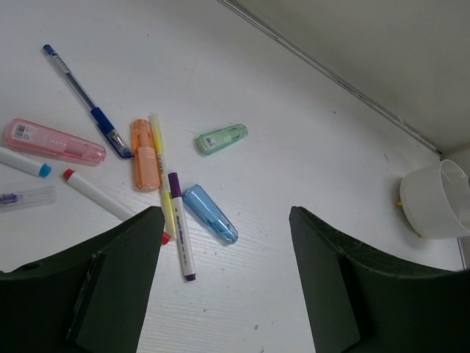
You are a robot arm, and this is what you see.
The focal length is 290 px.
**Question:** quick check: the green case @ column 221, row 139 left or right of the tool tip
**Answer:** left

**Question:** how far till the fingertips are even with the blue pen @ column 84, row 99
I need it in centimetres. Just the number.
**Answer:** 18.1

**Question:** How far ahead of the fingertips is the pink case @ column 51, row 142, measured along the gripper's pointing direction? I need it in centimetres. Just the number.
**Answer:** 11.8

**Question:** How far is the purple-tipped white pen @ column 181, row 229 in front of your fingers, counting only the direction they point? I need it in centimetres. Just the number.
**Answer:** 7.8

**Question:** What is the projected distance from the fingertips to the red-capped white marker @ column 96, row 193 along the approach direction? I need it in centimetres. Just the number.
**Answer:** 8.8

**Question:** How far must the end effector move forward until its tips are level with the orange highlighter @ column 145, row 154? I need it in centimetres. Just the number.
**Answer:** 14.1

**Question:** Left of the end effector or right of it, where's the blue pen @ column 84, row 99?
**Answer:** left

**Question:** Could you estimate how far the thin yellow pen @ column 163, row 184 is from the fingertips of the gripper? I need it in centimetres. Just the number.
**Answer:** 19.0

